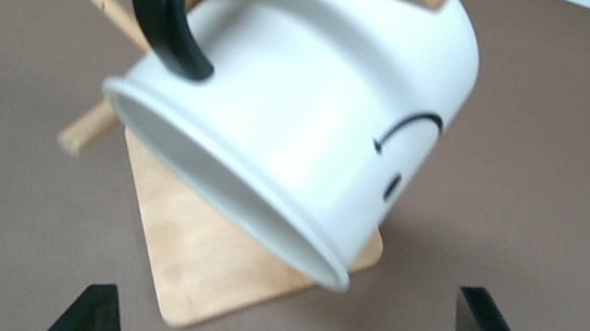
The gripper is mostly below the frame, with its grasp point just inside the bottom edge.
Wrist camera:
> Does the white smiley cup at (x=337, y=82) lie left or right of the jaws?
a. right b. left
a. right
